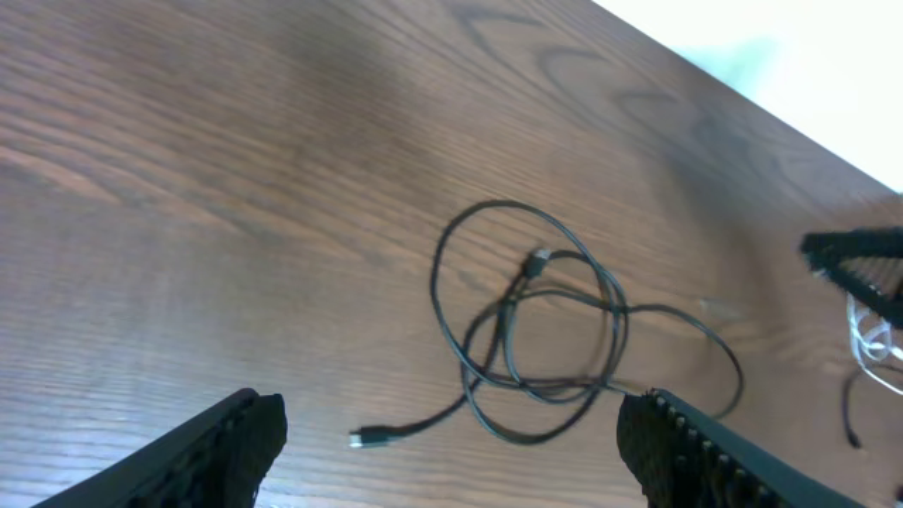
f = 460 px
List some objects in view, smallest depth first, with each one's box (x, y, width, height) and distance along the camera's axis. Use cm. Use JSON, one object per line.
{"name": "black plastic part", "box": [800, 227, 103, 102], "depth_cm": 29.7}
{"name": "black USB cable", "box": [350, 200, 395, 247], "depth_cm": 38.7}

